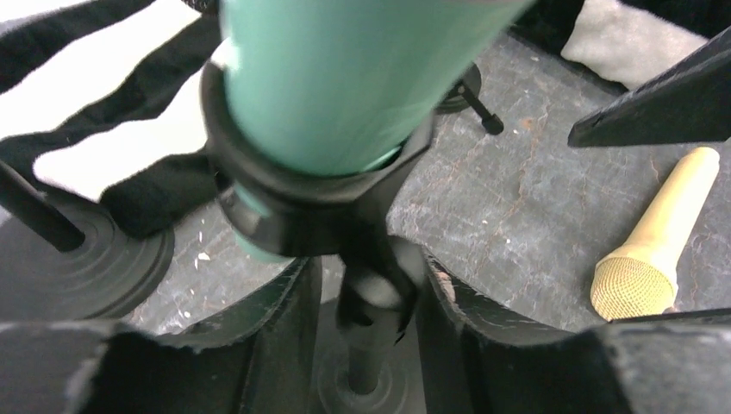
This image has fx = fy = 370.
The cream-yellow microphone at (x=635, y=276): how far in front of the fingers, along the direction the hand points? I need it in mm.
Roughly 39 mm
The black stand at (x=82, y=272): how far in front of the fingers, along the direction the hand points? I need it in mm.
Roughly 38 mm
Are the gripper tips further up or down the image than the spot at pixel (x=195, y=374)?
Up
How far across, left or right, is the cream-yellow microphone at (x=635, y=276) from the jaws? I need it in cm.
17.8 cm to the right
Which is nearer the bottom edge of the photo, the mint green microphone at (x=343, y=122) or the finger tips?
The finger tips
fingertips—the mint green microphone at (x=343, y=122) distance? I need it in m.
Roughly 0.090 m
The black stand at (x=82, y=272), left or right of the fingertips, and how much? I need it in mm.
180 mm to the left
